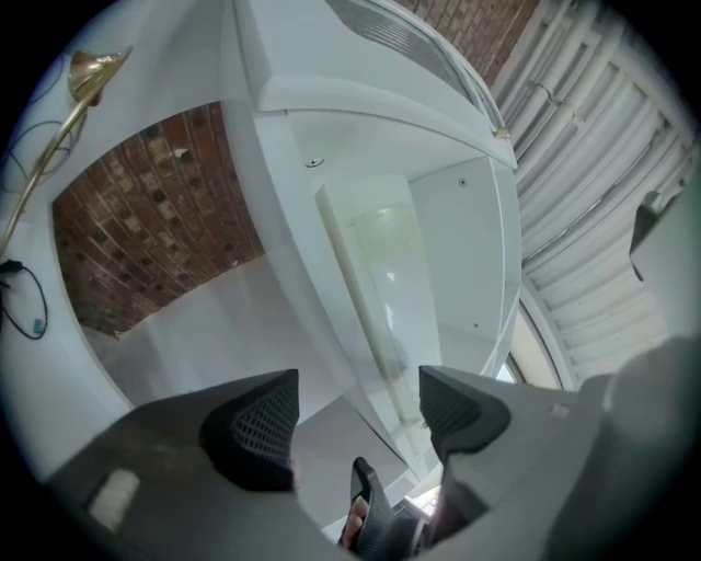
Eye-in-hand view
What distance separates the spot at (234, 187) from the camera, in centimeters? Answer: 40.0 centimeters
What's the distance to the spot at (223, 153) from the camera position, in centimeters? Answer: 30.0 centimeters
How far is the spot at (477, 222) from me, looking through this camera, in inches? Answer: 9.5 inches
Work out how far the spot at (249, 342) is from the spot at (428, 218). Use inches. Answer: 28.9 inches
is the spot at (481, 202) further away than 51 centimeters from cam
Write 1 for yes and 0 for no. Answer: 0
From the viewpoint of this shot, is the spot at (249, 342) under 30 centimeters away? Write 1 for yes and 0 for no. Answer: 0
